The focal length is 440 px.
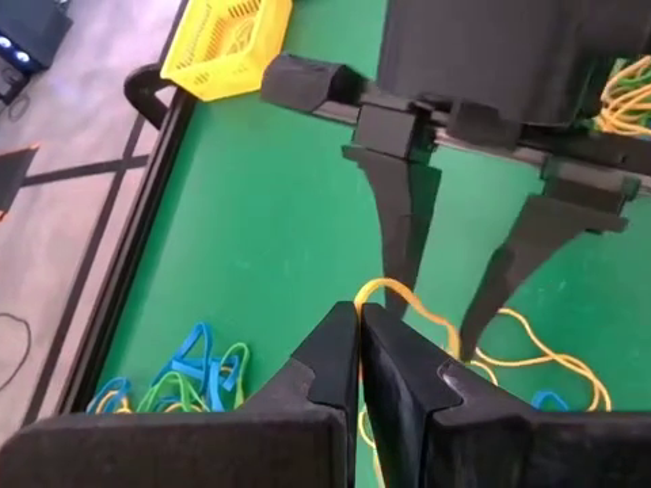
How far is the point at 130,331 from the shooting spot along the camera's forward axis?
0.391 meters

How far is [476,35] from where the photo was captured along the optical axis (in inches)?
3.95

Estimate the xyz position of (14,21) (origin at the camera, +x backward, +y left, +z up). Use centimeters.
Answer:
(-269.8, 195.1, 139.7)

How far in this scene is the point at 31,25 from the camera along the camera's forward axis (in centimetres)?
279.3

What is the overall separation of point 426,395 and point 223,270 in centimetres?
33.1

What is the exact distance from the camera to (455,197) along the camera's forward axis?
0.317 metres

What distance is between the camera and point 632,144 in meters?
0.141

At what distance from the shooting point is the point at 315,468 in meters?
0.036

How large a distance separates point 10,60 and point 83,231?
174.2 cm

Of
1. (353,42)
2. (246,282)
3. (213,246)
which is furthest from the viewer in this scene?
(353,42)

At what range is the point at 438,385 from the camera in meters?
0.065

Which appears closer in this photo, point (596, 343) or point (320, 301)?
point (596, 343)

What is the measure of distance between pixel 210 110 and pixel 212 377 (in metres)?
0.302

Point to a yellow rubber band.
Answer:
(387, 283)

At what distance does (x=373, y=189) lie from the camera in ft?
0.567

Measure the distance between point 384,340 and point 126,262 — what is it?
1.292 feet

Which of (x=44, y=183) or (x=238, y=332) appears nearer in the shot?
(x=238, y=332)

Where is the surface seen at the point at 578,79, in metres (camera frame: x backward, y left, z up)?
(-0.100, -0.057, 0.037)
